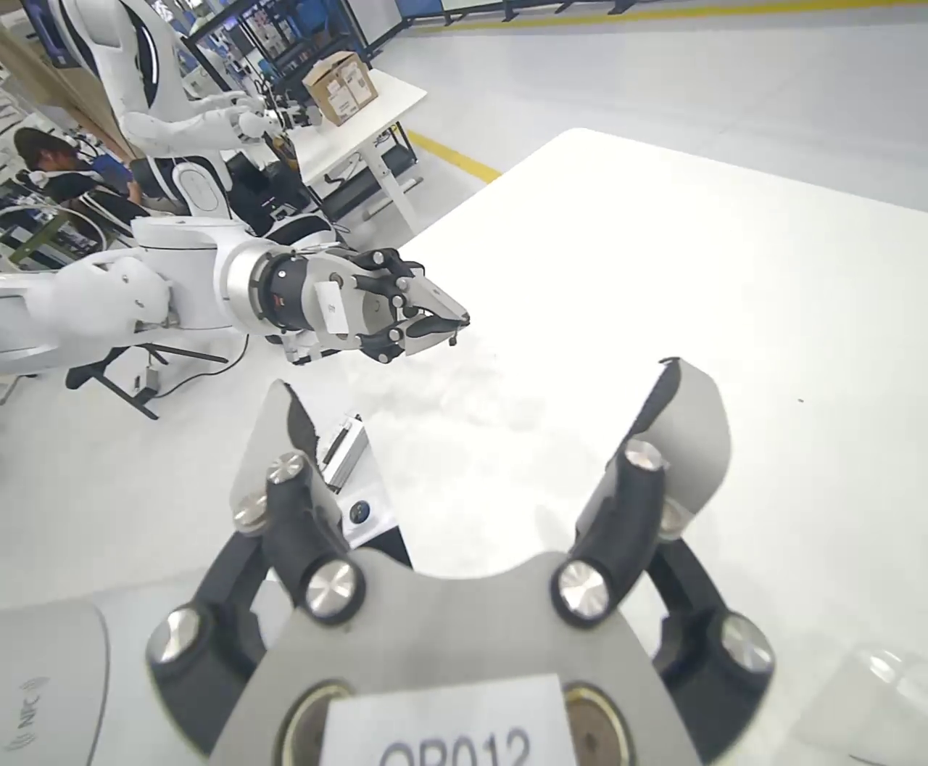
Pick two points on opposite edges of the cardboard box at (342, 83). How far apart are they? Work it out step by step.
Physical span: about 25.8 cm
Edge pixels: (315, 102), (367, 67)
Apparent span = sqrt((367 - 315)^2 + (102 - 67)^2) = 63 px
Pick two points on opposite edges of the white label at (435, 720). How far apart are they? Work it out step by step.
Physical span: about 3.3 cm
Edge pixels: (326, 720), (567, 720)
Apparent span = 567 - 326 = 241 px
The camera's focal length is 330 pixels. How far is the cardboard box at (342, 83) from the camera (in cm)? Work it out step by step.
Depth = focal length * physical span / apparent span = 330 * 25.8 / 63 = 135.1 cm
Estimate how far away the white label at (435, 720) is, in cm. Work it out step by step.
Depth = focal length * physical span / apparent span = 330 * 3.3 / 241 = 4.5 cm
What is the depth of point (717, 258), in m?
0.360
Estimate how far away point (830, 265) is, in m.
0.311
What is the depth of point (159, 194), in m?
1.296
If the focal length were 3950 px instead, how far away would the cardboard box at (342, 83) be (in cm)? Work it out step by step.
Depth = focal length * physical span / apparent span = 3950 * 25.8 / 63 = 1617.6 cm
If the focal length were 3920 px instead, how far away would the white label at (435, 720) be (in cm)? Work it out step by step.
Depth = focal length * physical span / apparent span = 3920 * 3.3 / 241 = 53.7 cm
